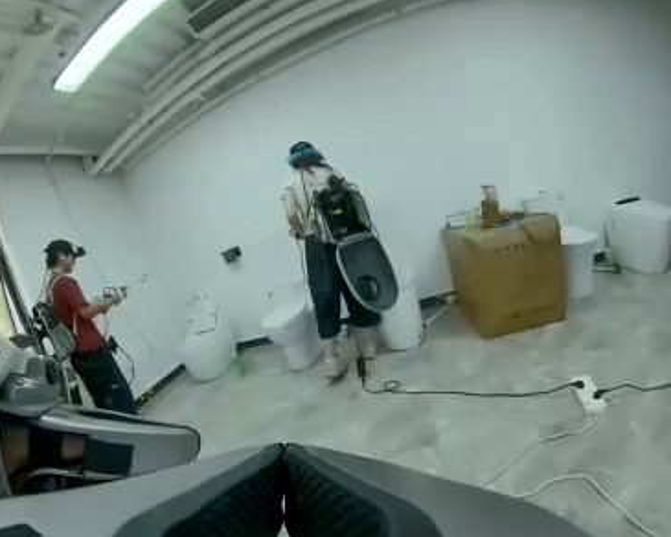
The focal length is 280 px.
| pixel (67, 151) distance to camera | 1.874 m. |
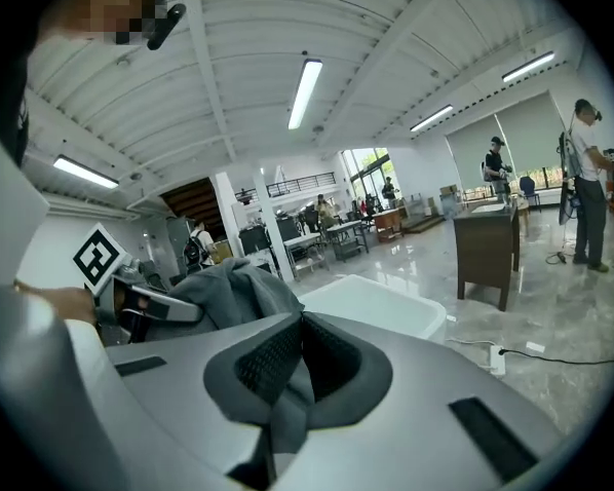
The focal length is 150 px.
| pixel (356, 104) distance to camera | 2.149 m. |
